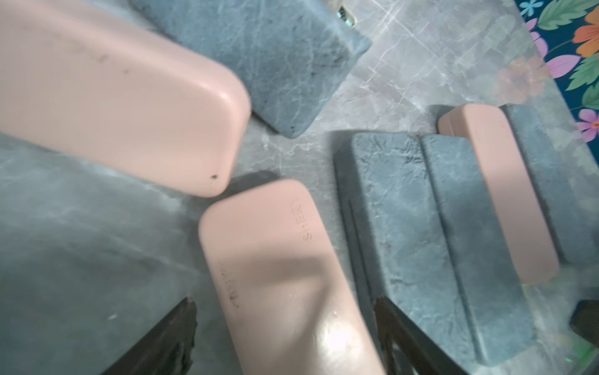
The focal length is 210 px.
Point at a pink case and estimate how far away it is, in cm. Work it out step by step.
Location: (298, 331)
Endpoints: (225, 315), (343, 272)
Apparent size = √((343 - 225)² + (315 - 272)²) = 126 px
True size ≈ 6.2 cm
Distance = focal length × true size / apparent size = 210 × 6.2 / 126 = 10.3 cm
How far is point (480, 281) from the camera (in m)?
0.153
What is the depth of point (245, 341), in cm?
9.5
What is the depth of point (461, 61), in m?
0.285
